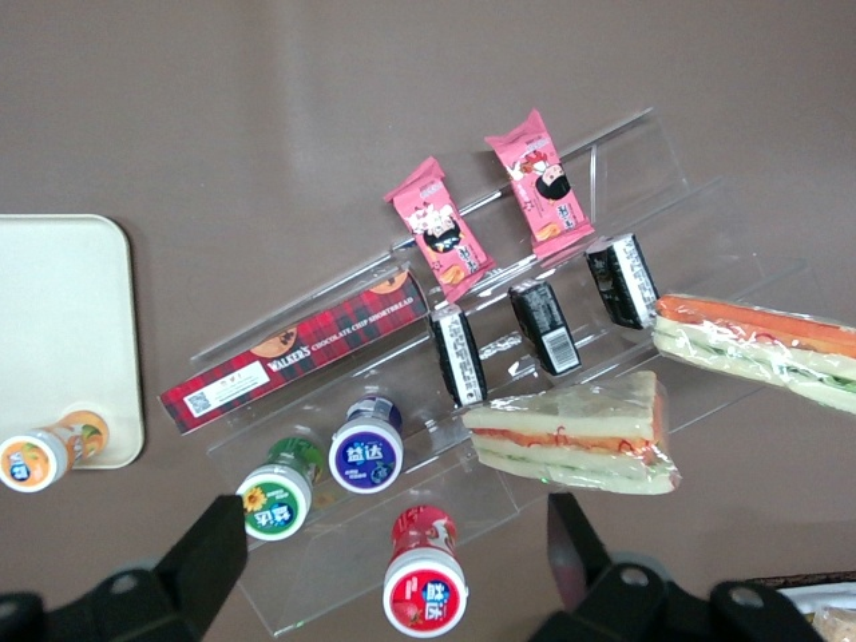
1. To swap the lookalike wedge at [569, 435] and the bold-striped sandwich at [755, 345], which way should someone at the camera slide the lookalike wedge at [569, 435], right or left?
Right.
2. After exchanging the two side halves of this picture, would the left half contain the bold-striped sandwich at [755, 345]?
Yes.
3. Would tapping the lookalike wedge at [569, 435] from the left move it closer to the middle of the image?
No.
